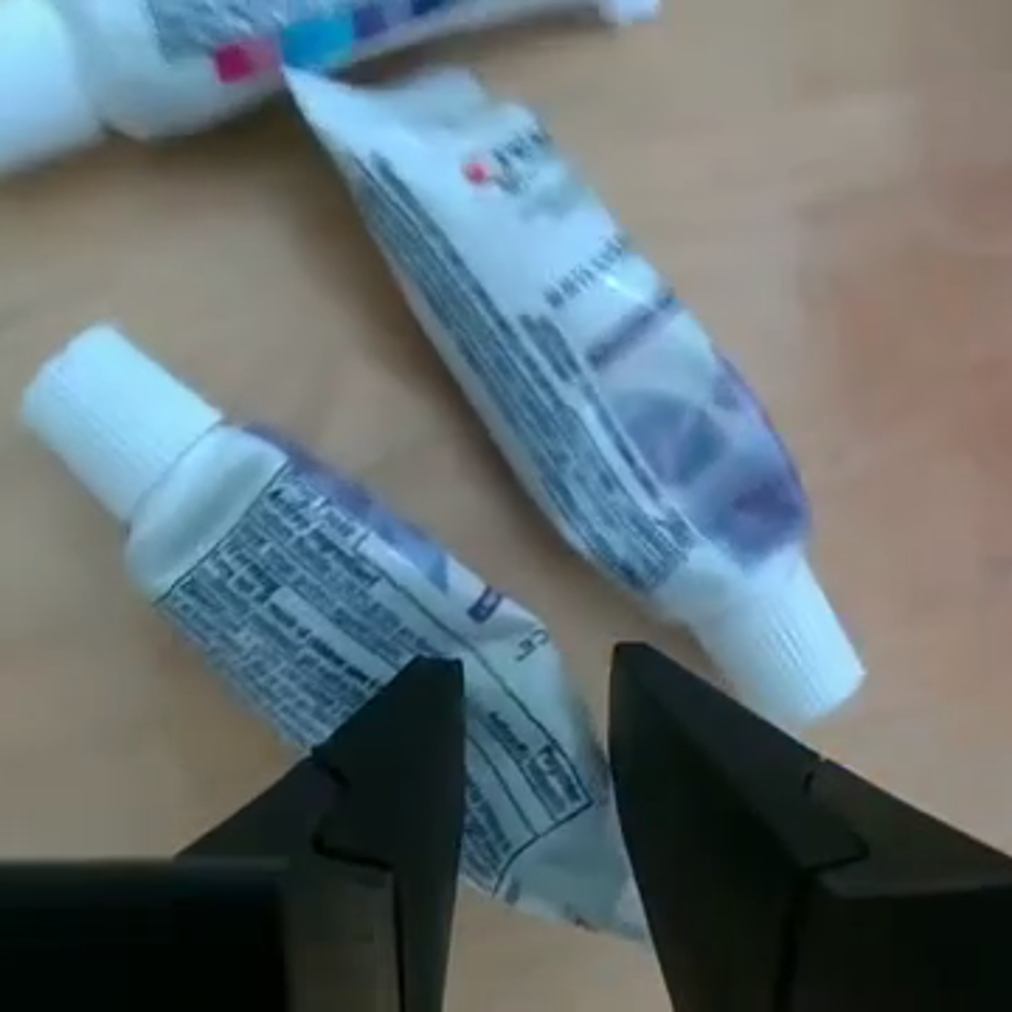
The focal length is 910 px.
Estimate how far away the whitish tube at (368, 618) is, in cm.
10.8
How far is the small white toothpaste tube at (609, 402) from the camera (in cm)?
11.5
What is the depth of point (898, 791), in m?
0.140
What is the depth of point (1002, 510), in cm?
14.3
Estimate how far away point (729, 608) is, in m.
0.114
